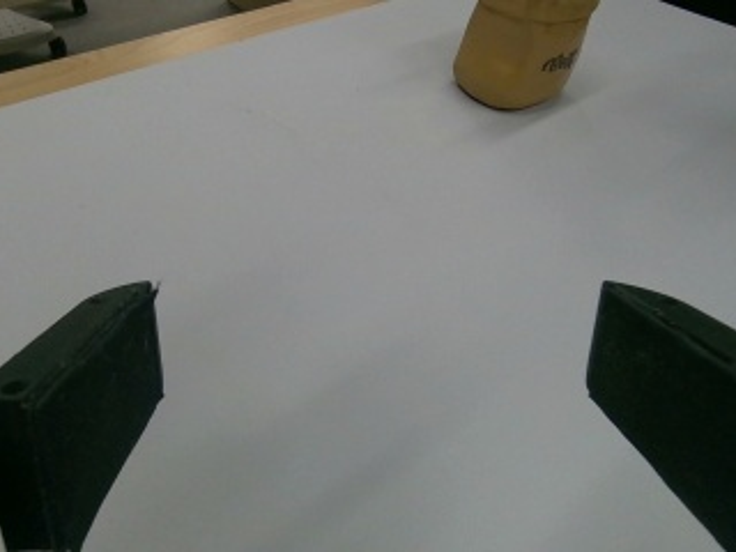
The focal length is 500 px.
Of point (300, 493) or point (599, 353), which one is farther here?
point (300, 493)

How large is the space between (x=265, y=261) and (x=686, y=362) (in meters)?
0.195

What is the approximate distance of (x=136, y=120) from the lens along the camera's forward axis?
12.38 inches

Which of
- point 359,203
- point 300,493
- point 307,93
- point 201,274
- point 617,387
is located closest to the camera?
point 617,387

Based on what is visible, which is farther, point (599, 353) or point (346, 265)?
point (346, 265)

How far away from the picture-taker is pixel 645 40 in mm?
451

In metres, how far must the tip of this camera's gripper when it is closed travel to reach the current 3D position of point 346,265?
0.134

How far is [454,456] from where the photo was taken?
0.618ft

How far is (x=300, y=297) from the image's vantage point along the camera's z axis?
231mm

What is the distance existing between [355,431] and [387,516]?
0.106 feet

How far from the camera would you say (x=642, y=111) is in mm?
370

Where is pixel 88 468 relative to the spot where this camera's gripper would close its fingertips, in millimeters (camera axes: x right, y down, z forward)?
(-39, 20, -46)

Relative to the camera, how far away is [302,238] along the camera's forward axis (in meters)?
0.257

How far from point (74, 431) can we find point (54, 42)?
6.300ft

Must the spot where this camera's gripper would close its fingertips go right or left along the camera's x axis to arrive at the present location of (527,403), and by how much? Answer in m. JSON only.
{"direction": "right", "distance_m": 0.064}

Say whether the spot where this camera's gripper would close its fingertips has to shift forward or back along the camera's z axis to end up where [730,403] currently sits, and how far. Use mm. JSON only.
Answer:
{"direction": "back", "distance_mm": 44}

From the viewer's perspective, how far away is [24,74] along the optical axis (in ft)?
1.241

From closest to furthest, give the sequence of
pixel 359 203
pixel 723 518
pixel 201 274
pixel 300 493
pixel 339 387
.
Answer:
pixel 723 518
pixel 300 493
pixel 339 387
pixel 201 274
pixel 359 203

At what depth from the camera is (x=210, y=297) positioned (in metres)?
0.226

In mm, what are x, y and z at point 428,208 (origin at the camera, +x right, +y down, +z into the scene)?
(33, -38, 281)

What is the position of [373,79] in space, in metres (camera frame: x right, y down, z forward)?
(0.003, -0.147, 0.373)

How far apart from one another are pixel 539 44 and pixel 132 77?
28.2cm

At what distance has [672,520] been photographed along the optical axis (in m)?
0.181

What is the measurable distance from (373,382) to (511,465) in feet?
0.194

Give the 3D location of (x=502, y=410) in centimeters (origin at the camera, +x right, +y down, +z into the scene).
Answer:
(5.3, 5.3, 20.3)

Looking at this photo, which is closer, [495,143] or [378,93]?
[495,143]

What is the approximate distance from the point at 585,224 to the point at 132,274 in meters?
0.238
